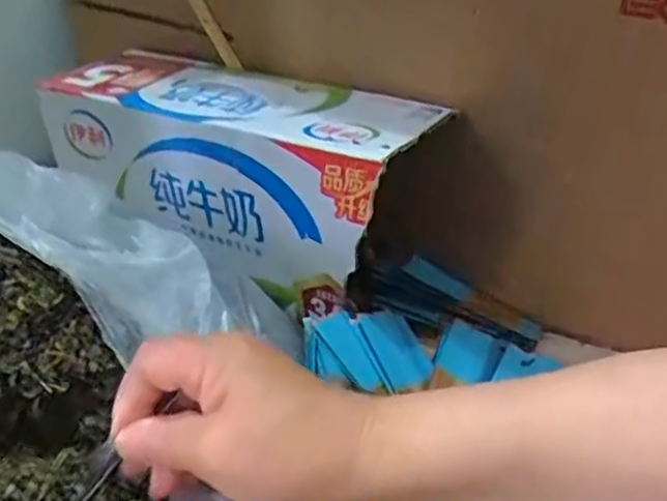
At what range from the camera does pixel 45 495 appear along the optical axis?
293mm

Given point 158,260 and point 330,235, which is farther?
point 330,235

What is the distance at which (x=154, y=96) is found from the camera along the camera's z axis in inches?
21.66

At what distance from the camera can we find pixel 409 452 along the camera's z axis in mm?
263

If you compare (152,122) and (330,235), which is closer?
(330,235)

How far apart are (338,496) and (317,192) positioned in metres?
0.248

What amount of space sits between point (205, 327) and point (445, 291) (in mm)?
274

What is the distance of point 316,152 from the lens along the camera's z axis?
0.449 meters

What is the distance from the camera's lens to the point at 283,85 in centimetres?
54.6

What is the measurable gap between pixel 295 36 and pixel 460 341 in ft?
1.019

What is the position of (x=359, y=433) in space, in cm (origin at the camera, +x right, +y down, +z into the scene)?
(1.0, 7.1, 26.1)

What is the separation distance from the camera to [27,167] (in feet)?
1.362

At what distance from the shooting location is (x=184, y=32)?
61.5cm

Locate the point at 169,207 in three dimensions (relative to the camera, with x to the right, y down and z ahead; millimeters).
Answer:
(-140, -37, 578)

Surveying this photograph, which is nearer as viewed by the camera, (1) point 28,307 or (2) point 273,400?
(2) point 273,400

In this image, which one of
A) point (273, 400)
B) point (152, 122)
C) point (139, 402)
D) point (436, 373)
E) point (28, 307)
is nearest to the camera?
point (273, 400)

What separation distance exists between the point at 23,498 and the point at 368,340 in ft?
0.825

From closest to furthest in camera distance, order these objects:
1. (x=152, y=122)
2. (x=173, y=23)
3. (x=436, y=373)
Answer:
(x=436, y=373) < (x=152, y=122) < (x=173, y=23)

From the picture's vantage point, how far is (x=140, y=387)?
0.947 ft

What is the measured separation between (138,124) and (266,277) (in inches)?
6.35

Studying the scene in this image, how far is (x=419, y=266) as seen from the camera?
0.594 meters

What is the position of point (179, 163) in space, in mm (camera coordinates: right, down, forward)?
(-123, -70, 541)

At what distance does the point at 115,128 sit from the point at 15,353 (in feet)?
0.912
